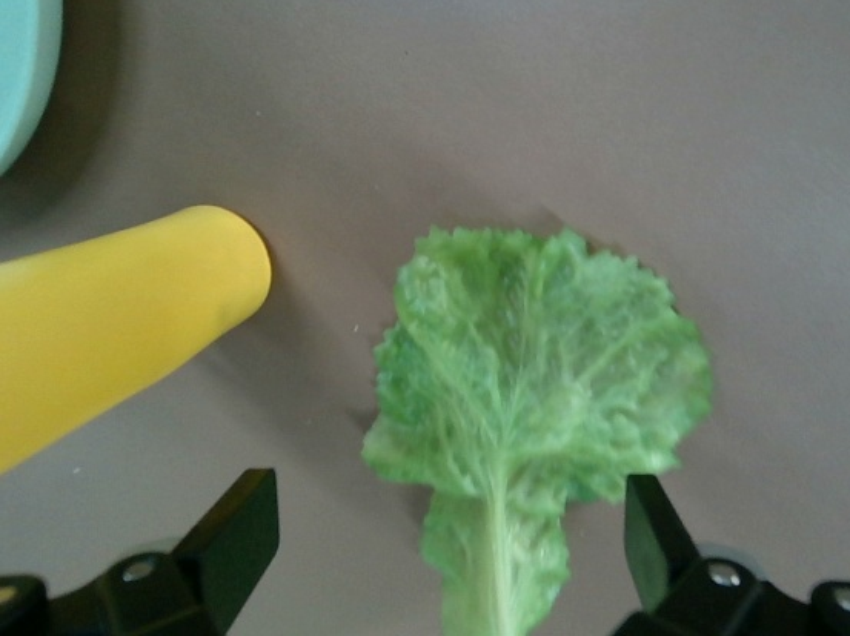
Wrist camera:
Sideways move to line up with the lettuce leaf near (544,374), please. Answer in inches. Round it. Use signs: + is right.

1

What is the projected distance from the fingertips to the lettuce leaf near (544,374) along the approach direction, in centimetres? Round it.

4

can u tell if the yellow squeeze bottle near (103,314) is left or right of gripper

left

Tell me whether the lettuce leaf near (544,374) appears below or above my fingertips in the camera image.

above

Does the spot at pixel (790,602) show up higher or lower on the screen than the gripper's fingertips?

lower

